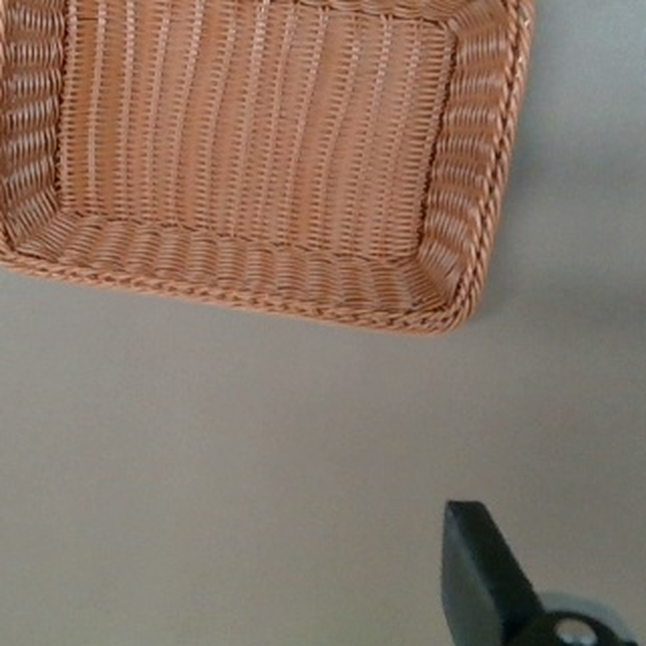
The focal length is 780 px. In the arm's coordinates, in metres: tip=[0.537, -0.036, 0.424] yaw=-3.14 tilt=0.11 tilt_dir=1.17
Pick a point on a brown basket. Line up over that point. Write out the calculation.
Brown basket: at (248, 111)
Going straight down, the gripper lands at: (275, 223)
Gap right in the picture ~ -0.018 m
Gap up in the picture ~ 0.081 m
Picture right, in the arm's axes = (cos(yaw), sin(yaw)) = (cos(-3.14), sin(-3.14)) = (-1.000, -0.002)
Picture up, in the arm's axes = (-sin(yaw), cos(yaw)) = (0.002, -1.000)
Move = gap right * picture right + gap up * picture up = -0.018 * (-1.000, -0.002) + 0.081 * (0.002, -1.000) = (0.018, -0.081) m
Goal = tip + move = (0.537, -0.036) + (0.018, -0.081) = (0.555, -0.117) m
Distance to move = sqrt(0.018**2 + (-0.081)**2) = 0.083 m
Already lined up (within 0.02 m)? 0.083 >= 0.02, so no
